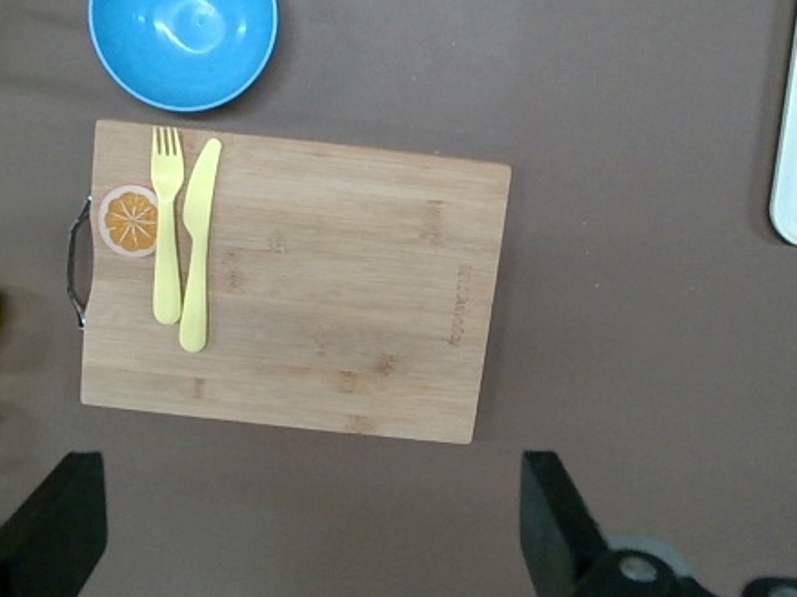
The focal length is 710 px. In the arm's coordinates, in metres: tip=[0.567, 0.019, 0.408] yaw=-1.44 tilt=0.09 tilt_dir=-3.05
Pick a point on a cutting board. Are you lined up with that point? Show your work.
Cutting board: at (355, 255)
Spot straight below the gripper: (347, 190)
Gap right in the picture ≈ 0.005 m
Gap up in the picture ≈ -0.053 m
Picture right, in the arm's axes = (cos(yaw), sin(yaw)) = (cos(-1.44), sin(-1.44)) = (0.130, -0.991)
Picture up, in the arm's axes = (-sin(yaw), cos(yaw)) = (0.991, 0.130)
Move = gap right × picture right + gap up × picture up = 0.005 × (0.130, -0.991) + (-0.053) × (0.991, 0.130) = (-0.052, -0.012) m
Target = tip + move = (0.567, 0.019) + (-0.052, -0.012) = (0.515, 0.007) m
Distance to move = √((-0.052)² + (-0.012)²) = 0.053 m
Lined up (within 0.02 m)? 0.053 ≥ 0.02, so no
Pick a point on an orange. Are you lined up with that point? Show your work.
Orange: at (128, 212)
Spot straight below the gripper: (347, 190)
Gap right in the picture ≈ -0.173 m
Gap up in the picture ≈ -0.013 m
Picture right, in the arm's axes = (cos(yaw), sin(yaw)) = (cos(-1.44), sin(-1.44)) = (0.130, -0.991)
Picture up, in the arm's axes = (-sin(yaw), cos(yaw)) = (0.991, 0.130)
Move = gap right × picture right + gap up × picture up = -0.173 × (0.130, -0.991) + (-0.013) × (0.991, 0.130) = (-0.035, 0.170) m
Target = tip + move = (0.567, 0.019) + (-0.035, 0.170) = (0.532, 0.189) m
Distance to move = √((-0.035)² + 0.170²) = 0.174 m
Lined up (within 0.02 m)? 0.174 ≥ 0.02, so no
